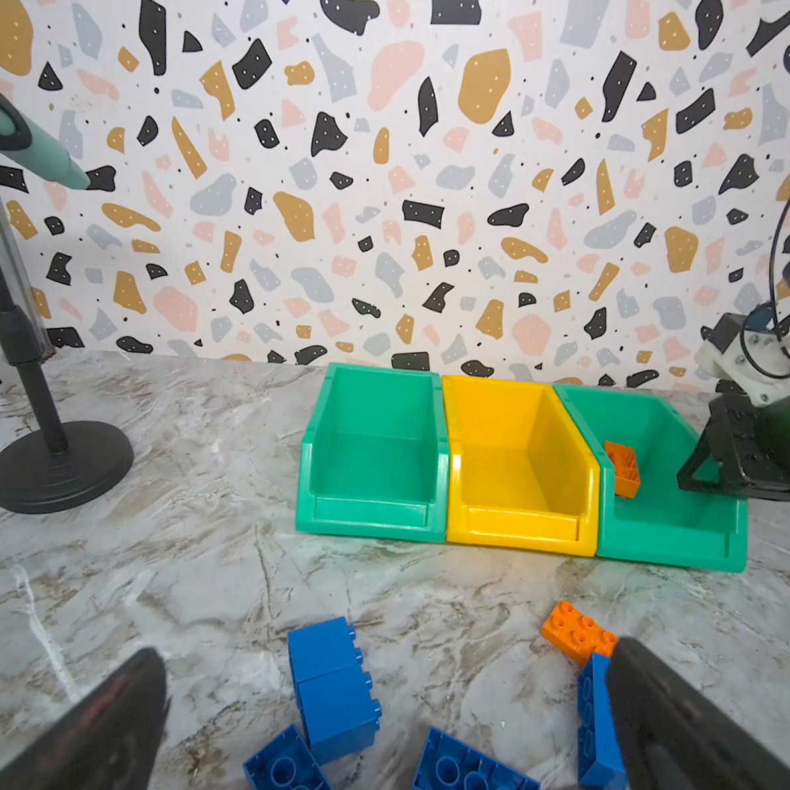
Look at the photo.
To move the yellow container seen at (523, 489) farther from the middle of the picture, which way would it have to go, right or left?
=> right
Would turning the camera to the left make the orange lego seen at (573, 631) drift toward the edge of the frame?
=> yes
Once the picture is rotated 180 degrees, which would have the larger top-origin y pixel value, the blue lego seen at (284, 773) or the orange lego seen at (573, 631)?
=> the orange lego
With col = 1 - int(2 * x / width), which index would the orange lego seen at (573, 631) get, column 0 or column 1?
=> column 0
